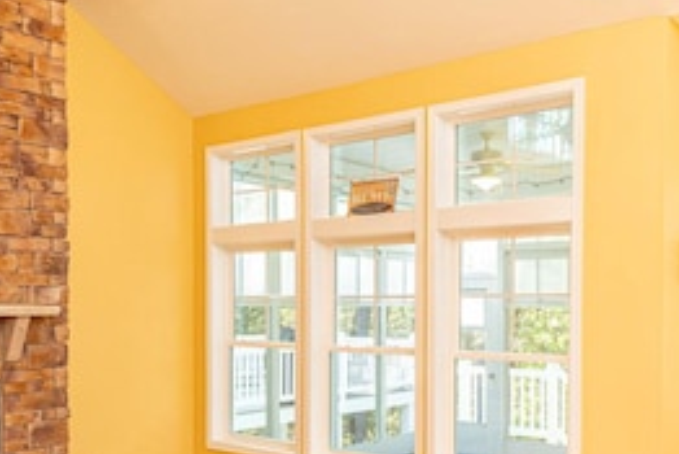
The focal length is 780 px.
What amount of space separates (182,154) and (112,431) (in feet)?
6.84

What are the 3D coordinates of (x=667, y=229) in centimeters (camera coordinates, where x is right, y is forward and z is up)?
(159, 381, -3)

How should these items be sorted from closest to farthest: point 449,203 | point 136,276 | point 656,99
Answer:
1. point 656,99
2. point 449,203
3. point 136,276

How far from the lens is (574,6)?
4020 millimetres

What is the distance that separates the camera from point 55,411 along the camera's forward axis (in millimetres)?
4372

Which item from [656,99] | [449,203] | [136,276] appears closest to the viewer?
[656,99]

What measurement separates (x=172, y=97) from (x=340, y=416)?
2.62m

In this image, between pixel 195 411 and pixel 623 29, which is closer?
pixel 623 29

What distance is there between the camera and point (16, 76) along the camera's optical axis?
14.5 ft

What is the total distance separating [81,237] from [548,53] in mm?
3089

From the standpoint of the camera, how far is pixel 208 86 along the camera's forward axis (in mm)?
5652

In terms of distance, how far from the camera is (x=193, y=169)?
19.6 feet

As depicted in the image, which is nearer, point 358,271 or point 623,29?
point 623,29

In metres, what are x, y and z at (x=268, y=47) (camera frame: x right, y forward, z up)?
(-0.44, 5.06, 1.07)

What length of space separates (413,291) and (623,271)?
138 cm

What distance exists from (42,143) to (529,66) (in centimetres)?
270

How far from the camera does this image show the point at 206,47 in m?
5.27

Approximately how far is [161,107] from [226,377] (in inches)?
79.5

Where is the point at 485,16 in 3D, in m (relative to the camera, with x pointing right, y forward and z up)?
(0.77, 4.26, 1.06)

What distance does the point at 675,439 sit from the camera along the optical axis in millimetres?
3794

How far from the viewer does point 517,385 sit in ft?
14.9

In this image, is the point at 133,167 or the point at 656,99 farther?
the point at 133,167

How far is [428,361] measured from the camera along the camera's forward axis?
4543 mm
